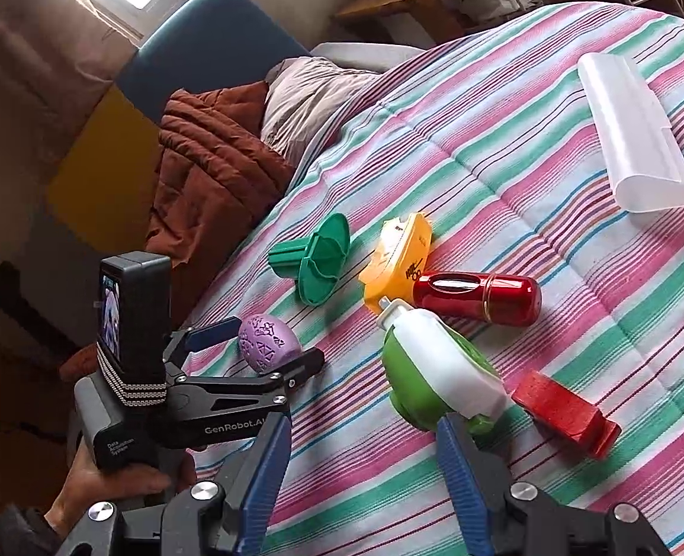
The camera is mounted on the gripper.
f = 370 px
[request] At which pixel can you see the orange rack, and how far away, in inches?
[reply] I don't see any orange rack in this image.
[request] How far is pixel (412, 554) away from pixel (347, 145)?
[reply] About 14.9 in.
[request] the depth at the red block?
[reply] About 4.4 in.
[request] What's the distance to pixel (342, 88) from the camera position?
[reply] About 18.0 in.
